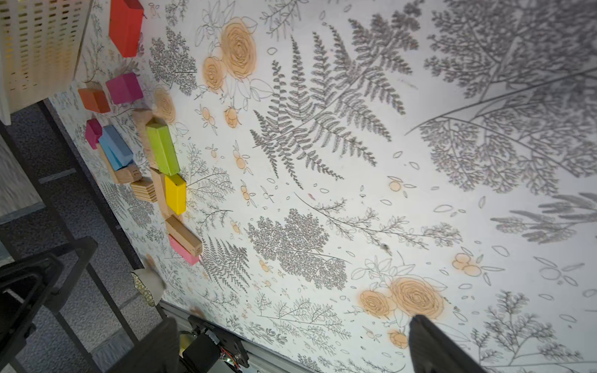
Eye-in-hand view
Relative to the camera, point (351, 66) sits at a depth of 6.4 inches.
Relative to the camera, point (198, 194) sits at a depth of 13.4 inches.
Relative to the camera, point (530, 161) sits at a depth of 5.2 inches.
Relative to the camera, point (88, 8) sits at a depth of 11.6 inches.
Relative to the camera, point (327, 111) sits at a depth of 7.2 inches.
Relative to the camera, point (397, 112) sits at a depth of 6.2 inches.
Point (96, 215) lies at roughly 25.4 inches from the camera.
